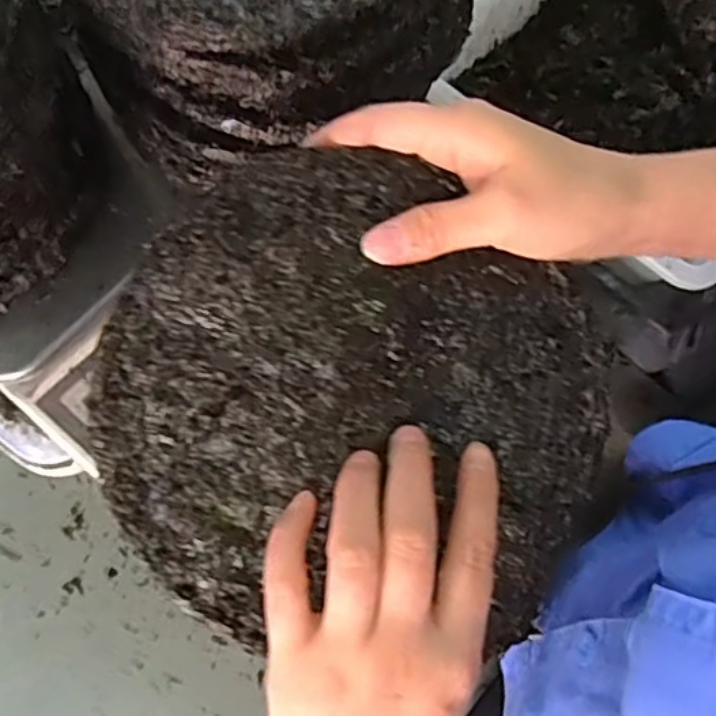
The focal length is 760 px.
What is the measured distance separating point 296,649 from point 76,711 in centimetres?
46.8

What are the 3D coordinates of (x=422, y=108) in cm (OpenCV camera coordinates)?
(2.5, -9.8, 29.5)

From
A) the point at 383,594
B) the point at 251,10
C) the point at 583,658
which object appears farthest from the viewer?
the point at 583,658

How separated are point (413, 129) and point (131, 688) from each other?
0.549 m

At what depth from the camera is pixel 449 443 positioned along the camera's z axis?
30.9 centimetres

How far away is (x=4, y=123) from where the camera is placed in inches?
12.74

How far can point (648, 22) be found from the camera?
65.3 cm

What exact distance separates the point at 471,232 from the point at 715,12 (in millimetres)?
471

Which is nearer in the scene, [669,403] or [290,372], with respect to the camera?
[290,372]

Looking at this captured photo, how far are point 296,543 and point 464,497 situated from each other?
6.6 cm

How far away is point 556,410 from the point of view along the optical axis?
1.018 feet

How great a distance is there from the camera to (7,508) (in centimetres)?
67.5

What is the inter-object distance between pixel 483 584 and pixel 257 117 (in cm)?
26.2

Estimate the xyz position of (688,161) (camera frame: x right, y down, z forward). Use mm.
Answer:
(131, -78, 300)

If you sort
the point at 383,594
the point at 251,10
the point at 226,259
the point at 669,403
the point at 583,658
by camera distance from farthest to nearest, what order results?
the point at 669,403
the point at 583,658
the point at 251,10
the point at 226,259
the point at 383,594

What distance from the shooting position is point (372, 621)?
10.35 inches

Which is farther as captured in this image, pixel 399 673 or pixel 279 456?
pixel 279 456

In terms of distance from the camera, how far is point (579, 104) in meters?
0.614

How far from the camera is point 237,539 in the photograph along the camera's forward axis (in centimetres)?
30.0

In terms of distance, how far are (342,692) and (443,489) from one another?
8.4 centimetres

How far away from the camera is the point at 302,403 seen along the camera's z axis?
11.86 inches

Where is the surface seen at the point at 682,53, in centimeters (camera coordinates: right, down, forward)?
(27.5, -25.8, 64.1)

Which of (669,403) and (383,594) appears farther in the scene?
(669,403)
